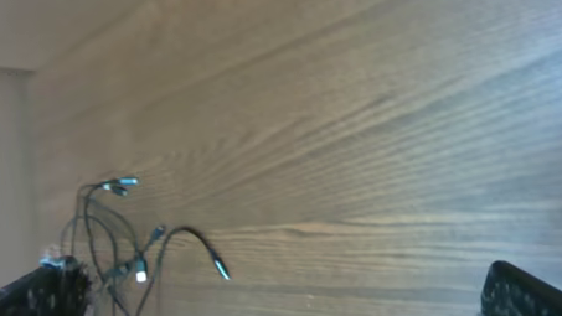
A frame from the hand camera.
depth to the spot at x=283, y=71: 47.7 centimetres
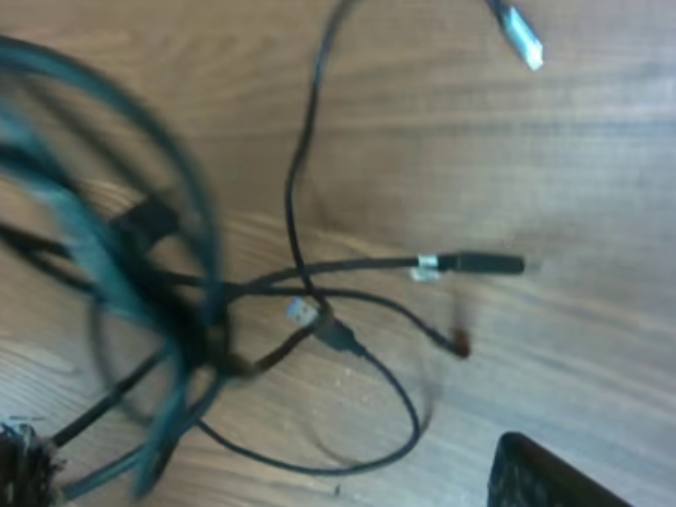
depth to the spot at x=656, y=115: 31.2 centimetres
